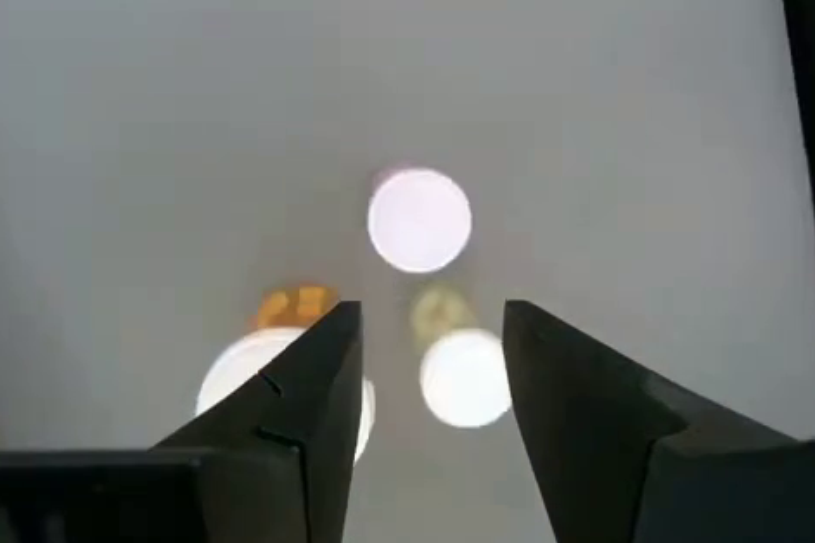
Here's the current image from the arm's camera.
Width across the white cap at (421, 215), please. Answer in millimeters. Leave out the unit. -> 27
